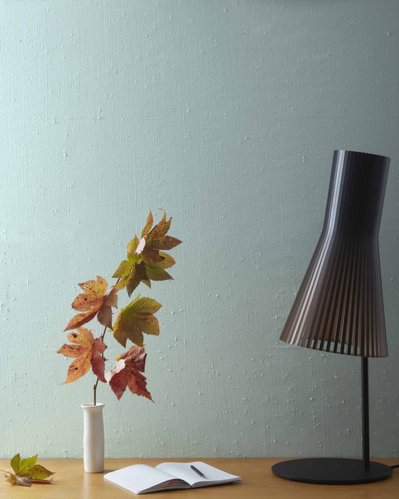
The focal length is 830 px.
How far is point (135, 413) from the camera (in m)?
2.074
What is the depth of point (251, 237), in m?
2.091
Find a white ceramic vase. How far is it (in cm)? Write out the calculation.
Location: (93, 437)
Edge pixels: (92, 403), (94, 472)
Size in the image = sqrt((94 - 92)^2 + (472 - 403)^2) = 69 px
Actual size ≈ 15.7 cm
Distance from the camera = focal length * actual size / size in the image = 830 * 15.7 / 69 = 188.9 cm
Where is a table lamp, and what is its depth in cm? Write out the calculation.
Location: (345, 299)
Edge pixels: (332, 484), (356, 153)
Size in the image = sqrt((356 - 332)^2 + (484 - 153)^2) = 332 px
Actual size ≈ 71.6 cm
Distance from the camera = focal length * actual size / size in the image = 830 * 71.6 / 332 = 179.0 cm
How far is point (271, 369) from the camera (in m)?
2.070
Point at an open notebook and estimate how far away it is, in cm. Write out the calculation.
Location: (168, 477)
Edge pixels: (105, 478), (238, 476)
Size in the image = sqrt((238 - 105)^2 + (478 - 476)^2) = 133 px
Actual size ≈ 29.3 cm
Distance from the camera = focal length * actual size / size in the image = 830 * 29.3 / 133 = 182.8 cm
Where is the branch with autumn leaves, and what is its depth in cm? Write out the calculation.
Location: (128, 316)
Edge pixels: (94, 404), (162, 210)
Size in the image = sqrt((162 - 94)^2 + (404 - 210)^2) = 206 px
Actual size ≈ 45.6 cm
Distance from the camera = focal length * actual size / size in the image = 830 * 45.6 / 206 = 183.7 cm
